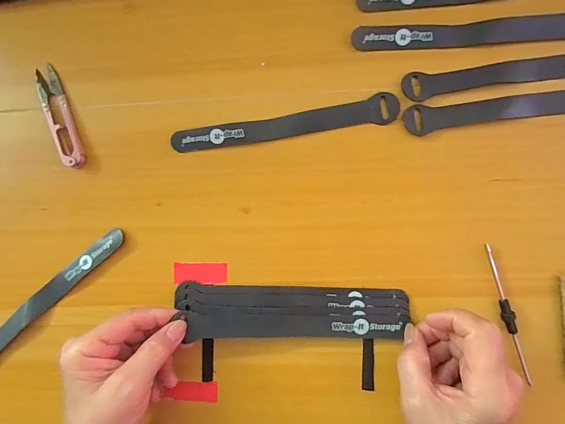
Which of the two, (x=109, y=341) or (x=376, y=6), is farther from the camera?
(x=376, y=6)

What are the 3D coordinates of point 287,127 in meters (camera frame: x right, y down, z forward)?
(0.005, -0.074, 0.301)

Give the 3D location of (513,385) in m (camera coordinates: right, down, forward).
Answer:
(0.144, 0.108, 0.215)

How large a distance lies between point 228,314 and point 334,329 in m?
0.09

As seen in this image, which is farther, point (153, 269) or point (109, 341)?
point (153, 269)

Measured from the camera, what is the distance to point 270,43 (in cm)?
30.8

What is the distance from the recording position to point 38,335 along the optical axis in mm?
325

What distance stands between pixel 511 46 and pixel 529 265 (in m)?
0.18

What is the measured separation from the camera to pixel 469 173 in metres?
0.28

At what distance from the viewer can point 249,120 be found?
0.30 meters

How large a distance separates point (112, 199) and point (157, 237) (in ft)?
0.18

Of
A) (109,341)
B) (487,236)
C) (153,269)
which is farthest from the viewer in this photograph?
(153,269)

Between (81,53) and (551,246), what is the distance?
44.3 centimetres

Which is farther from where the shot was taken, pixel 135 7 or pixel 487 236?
pixel 135 7

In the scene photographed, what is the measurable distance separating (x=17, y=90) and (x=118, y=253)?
0.18m

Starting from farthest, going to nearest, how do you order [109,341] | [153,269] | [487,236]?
[153,269], [487,236], [109,341]

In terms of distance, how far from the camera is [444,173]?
28.6cm

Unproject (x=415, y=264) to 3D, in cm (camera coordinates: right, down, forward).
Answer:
(11.2, 4.4, 29.1)

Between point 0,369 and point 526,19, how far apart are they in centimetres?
56.0

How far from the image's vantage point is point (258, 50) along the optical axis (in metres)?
0.31

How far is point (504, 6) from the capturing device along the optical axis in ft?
0.94

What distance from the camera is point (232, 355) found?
1.002 ft

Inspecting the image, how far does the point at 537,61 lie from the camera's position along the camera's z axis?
0.924ft
